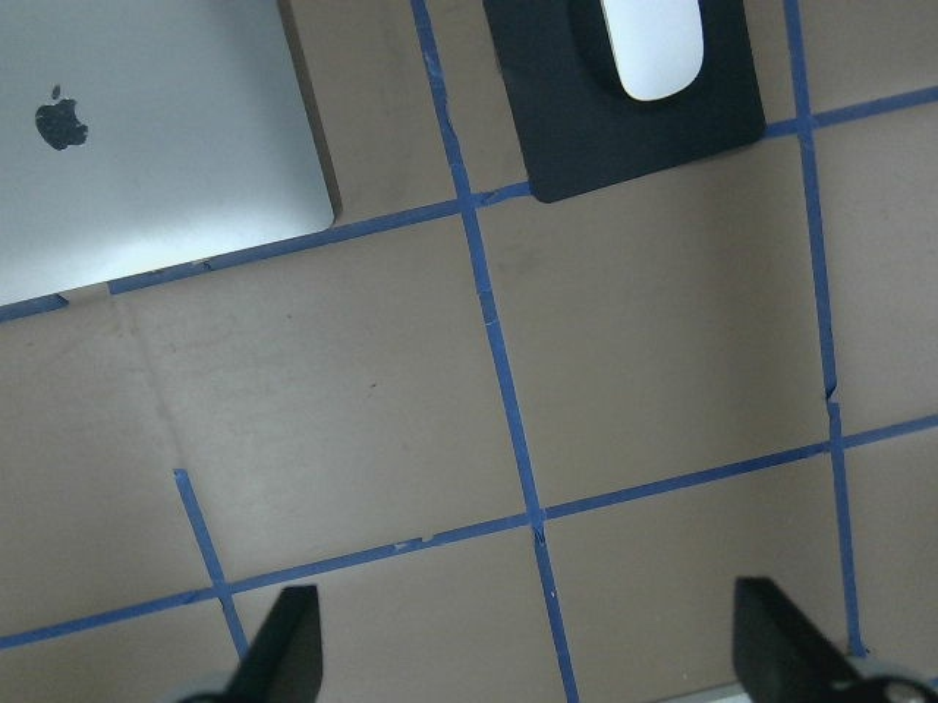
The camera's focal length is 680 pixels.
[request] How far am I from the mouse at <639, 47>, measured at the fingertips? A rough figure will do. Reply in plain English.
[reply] The distance separating the mouse at <639, 47> from the fingertips is 37 cm.
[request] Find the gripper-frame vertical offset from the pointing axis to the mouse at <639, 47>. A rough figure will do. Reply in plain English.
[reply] The TCP, moving up or down in the gripper's own frame to center on the mouse at <639, 47>, needs to go 22 cm up.
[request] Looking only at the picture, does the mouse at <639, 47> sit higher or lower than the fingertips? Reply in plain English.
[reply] In the picture, the mouse at <639, 47> appears higher than the fingertips.
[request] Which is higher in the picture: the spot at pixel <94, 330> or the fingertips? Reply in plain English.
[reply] The spot at pixel <94, 330> is higher in the picture.
